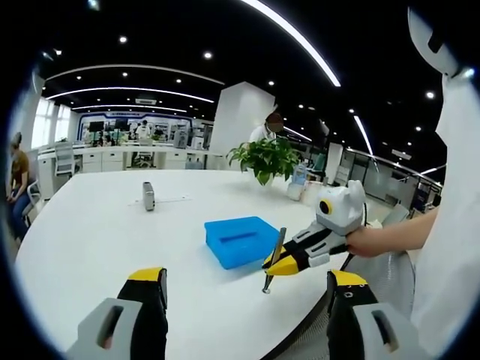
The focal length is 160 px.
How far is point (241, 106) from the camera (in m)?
2.937
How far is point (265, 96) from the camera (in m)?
3.143
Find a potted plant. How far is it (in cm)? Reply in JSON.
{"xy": [271, 157], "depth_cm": 79.0}
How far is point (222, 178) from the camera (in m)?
1.051
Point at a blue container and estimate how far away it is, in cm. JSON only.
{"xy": [238, 241], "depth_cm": 40.1}
